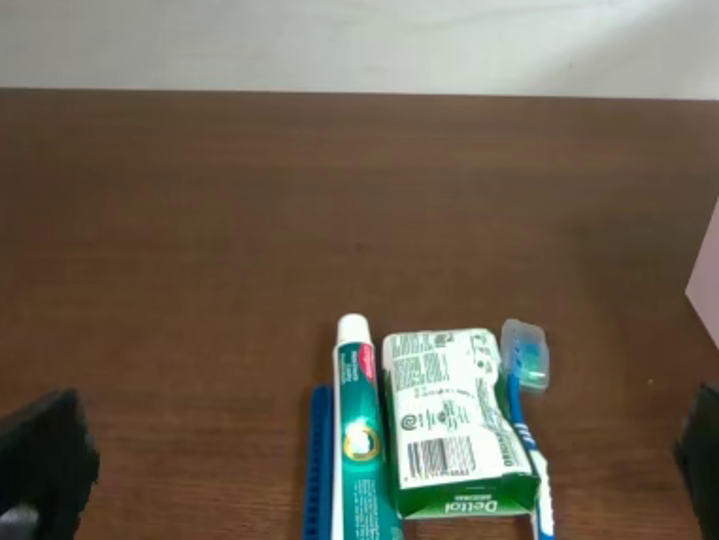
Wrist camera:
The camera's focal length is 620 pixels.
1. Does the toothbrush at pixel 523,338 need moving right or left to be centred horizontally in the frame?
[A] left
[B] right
[A] left
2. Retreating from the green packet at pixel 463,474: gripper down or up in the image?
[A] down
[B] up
[B] up
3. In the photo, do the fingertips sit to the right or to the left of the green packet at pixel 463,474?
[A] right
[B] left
[B] left
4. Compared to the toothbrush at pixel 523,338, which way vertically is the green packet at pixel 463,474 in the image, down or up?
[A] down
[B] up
[A] down
